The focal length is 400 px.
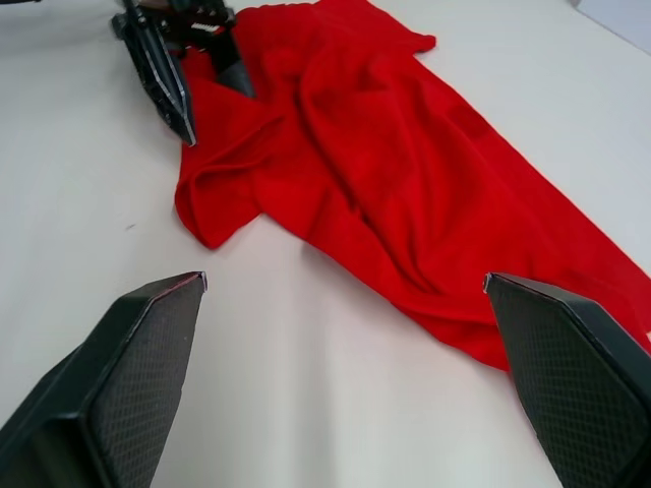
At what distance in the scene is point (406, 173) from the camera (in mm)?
257

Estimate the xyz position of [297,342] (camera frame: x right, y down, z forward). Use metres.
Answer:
(-0.013, 0.050, 0.200)

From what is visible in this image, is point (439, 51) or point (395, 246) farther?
point (439, 51)

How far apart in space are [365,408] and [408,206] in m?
0.120

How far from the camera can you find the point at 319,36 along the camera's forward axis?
0.349 m

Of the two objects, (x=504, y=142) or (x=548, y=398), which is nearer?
(x=548, y=398)

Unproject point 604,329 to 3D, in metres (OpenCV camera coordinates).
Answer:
(0.047, 0.015, 0.066)

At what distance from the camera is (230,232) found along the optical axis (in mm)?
231

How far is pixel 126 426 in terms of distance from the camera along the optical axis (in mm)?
62

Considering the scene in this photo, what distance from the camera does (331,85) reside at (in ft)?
1.036

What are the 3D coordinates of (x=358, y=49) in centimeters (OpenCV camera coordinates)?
(3.2, -17.9, 36.6)

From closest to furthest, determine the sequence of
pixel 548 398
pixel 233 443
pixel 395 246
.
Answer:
pixel 548 398
pixel 233 443
pixel 395 246

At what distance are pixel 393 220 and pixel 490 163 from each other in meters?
0.118

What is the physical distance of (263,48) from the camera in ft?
1.099

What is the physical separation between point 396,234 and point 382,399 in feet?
0.307

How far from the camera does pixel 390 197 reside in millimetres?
247

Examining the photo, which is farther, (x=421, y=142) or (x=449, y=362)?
(x=421, y=142)

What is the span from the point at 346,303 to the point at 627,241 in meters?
0.206

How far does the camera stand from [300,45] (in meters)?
0.343

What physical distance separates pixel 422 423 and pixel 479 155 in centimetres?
19.2

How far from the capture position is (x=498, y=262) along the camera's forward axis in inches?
9.66

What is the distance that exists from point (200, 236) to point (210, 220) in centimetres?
1.2

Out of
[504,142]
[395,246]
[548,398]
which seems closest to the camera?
[548,398]
